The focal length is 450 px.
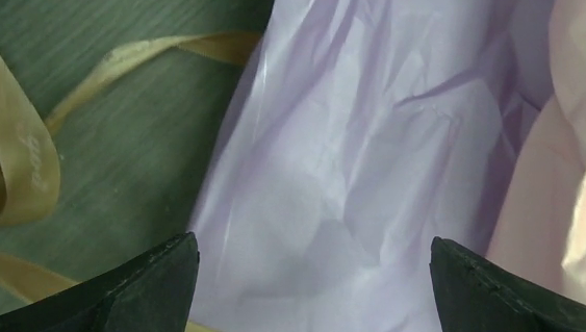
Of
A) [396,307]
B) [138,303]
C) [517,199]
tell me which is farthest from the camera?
[396,307]

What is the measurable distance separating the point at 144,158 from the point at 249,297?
80 mm

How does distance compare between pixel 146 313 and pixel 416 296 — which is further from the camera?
pixel 416 296

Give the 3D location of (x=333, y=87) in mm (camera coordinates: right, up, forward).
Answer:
(19, 35, 206)

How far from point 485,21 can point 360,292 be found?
0.151 metres

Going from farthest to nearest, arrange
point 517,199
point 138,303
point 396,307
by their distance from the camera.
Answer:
point 396,307
point 517,199
point 138,303

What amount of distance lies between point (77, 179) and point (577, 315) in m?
0.194

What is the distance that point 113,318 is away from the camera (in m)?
0.091

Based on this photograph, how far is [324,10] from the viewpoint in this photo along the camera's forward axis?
0.198 metres

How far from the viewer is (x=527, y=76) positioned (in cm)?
22.4

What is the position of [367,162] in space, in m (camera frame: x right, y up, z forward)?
(0.036, 0.001, 0.216)

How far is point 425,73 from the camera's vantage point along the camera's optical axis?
223mm

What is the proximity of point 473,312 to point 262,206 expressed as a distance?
0.366ft

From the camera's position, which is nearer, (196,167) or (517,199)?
(517,199)

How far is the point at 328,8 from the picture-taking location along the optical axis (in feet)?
0.654

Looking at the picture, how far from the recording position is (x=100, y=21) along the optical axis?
20.6 cm

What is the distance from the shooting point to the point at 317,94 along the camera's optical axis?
203 millimetres

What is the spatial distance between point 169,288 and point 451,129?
15.8 cm

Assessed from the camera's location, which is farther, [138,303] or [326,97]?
[326,97]

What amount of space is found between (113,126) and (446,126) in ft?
0.514

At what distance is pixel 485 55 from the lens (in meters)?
0.227

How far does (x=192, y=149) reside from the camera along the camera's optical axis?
218 millimetres

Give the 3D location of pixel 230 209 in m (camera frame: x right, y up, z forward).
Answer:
(-0.026, -0.019, 0.192)
